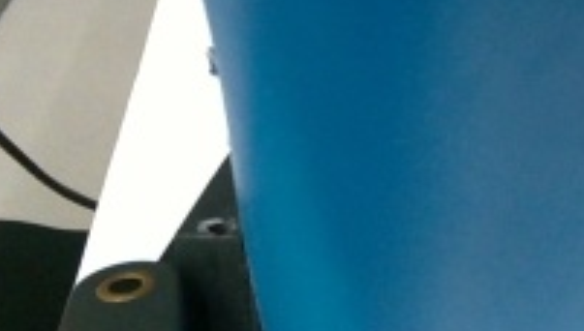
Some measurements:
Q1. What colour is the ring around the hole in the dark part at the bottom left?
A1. The ring is a brassy gold colour.

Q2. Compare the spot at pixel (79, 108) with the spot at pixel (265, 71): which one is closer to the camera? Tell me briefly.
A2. The spot at pixel (265, 71), by the look of it.

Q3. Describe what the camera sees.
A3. A smooth blue surface fills most of the right side of the view, very close to the camera. To its left are dark parts, one with a metal-rimmed hole, and a bright white area. A beige surface and a thin black cable are visible at the far left.

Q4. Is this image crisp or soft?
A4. Soft and somewhat blurry

